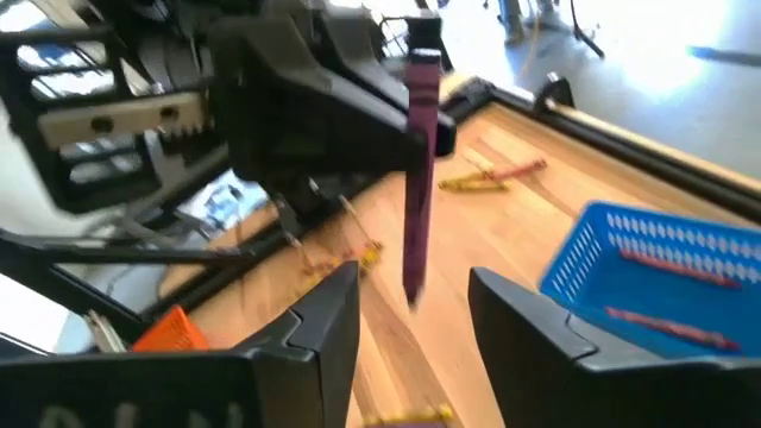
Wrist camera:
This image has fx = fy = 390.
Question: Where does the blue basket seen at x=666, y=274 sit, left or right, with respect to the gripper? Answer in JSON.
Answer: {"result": "right"}

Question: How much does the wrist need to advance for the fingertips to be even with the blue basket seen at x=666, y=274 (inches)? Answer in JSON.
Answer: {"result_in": 8.4}

